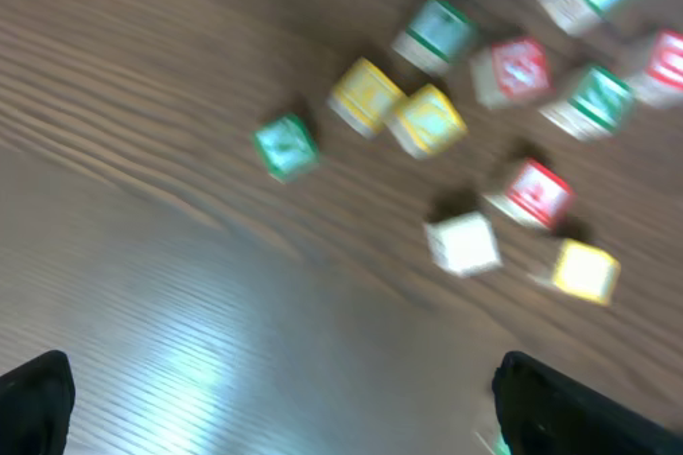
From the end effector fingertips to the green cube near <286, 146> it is 19.3cm.
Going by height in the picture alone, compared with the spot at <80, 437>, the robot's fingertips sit higher.
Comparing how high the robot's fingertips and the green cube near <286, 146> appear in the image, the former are lower.
